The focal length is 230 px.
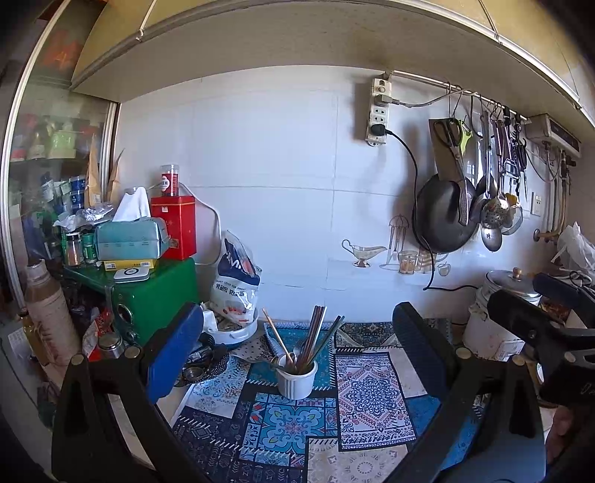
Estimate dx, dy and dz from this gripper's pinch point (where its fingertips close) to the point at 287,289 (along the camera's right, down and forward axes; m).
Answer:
(-0.032, 0.121, 0.562)

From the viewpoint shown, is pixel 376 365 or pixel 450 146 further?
pixel 376 365

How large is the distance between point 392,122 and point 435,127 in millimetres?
125

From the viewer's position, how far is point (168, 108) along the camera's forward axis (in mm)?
607

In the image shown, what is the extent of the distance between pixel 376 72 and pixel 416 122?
19.0 centimetres

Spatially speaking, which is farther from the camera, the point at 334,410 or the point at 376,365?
the point at 376,365

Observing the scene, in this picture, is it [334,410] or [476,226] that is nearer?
[334,410]

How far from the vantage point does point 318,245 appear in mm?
652

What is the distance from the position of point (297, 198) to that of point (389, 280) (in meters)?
0.37

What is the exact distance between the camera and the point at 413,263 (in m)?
0.63

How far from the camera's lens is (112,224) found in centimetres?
46.0

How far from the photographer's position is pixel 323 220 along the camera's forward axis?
2.082 ft

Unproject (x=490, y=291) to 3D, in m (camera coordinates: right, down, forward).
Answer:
(0.558, 0.152, 0.477)

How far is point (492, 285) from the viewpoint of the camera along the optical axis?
471mm

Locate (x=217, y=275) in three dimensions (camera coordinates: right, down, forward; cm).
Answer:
(-22.7, 10.3, 61.1)

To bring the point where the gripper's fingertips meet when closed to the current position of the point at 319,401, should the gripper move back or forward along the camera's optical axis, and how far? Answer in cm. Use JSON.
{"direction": "forward", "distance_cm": 30.6}

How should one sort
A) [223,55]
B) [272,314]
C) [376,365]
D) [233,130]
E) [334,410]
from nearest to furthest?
[334,410]
[223,55]
[376,365]
[233,130]
[272,314]

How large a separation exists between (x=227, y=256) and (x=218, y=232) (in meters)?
0.11

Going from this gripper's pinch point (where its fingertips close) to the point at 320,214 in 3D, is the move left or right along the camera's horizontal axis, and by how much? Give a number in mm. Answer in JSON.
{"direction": "right", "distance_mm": 63}

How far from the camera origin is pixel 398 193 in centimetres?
59.1

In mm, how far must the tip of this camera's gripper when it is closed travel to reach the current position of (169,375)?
82

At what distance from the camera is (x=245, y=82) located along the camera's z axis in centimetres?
56.6

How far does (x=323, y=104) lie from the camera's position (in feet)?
1.84

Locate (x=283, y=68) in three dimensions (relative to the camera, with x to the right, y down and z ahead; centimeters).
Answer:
(-4.4, -50.9, 54.4)

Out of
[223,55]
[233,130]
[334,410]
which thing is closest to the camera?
[334,410]

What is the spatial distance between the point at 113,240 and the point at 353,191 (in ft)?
2.19

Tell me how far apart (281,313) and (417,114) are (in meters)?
0.75
